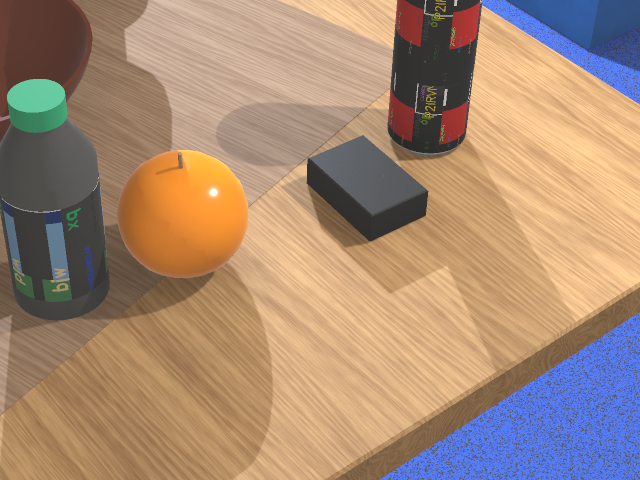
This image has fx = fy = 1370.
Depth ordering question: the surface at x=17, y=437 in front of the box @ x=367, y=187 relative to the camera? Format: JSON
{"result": true}
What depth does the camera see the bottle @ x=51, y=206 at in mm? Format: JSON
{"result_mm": 733}
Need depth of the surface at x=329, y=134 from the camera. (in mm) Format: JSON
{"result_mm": 927}
